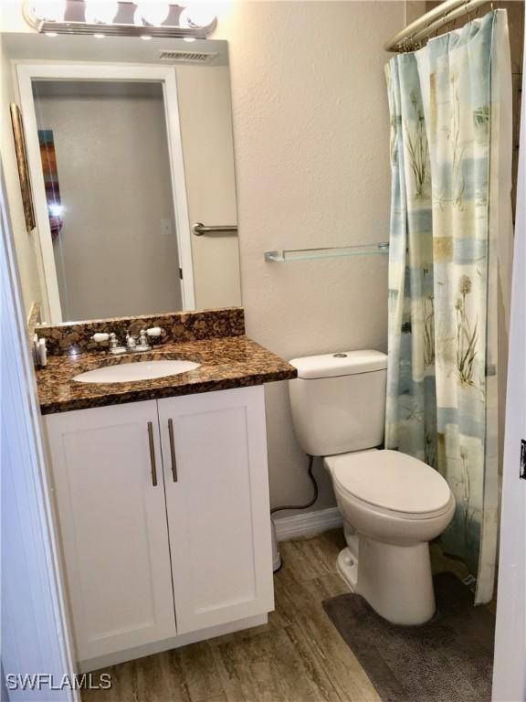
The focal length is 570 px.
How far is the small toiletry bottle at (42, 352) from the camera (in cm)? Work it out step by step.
Opposite edges: (40, 338), (44, 368)
Real size ≈ 9.4 cm
Apparent size = √((44 - 40)² + (368 - 338)²) = 30 px
Depth = focal length × real size / apparent size = 570 × 9.4 / 30 = 178.6 cm
